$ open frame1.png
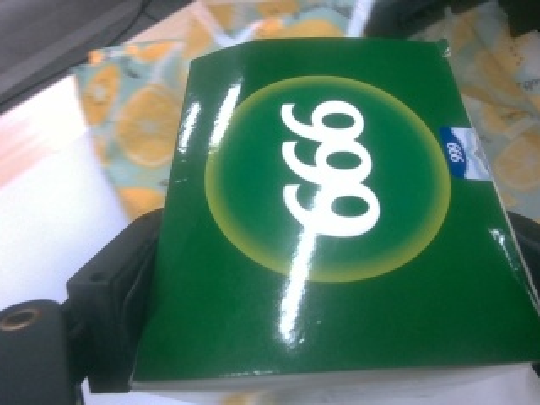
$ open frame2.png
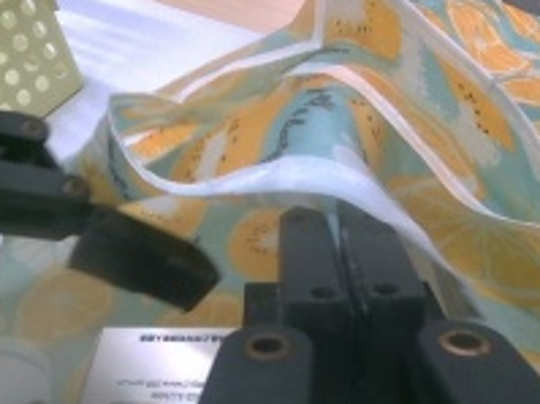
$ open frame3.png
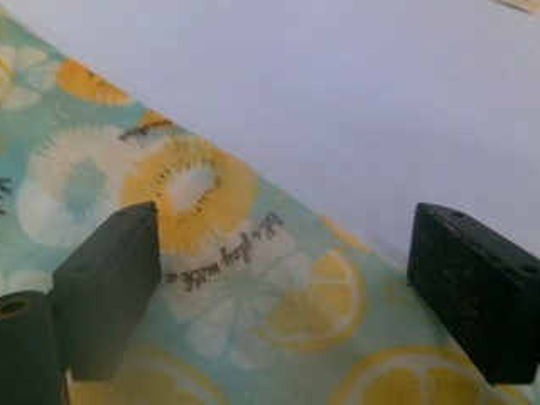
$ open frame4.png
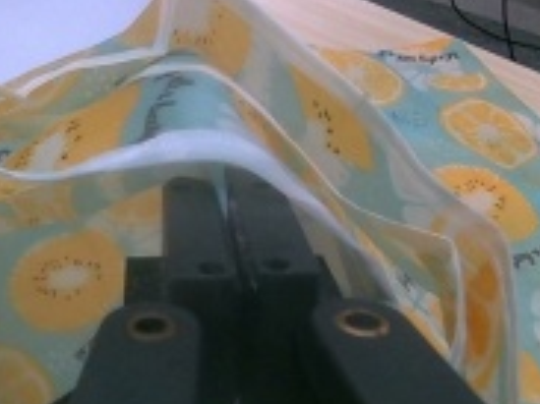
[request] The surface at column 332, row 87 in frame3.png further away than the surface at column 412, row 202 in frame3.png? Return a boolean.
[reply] true
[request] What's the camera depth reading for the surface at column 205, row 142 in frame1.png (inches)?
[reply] approximately 3.2 inches
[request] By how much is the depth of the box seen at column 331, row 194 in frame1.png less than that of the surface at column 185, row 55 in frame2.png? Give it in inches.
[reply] 13.2 inches
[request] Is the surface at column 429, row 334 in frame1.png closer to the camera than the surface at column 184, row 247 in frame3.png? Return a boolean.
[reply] true
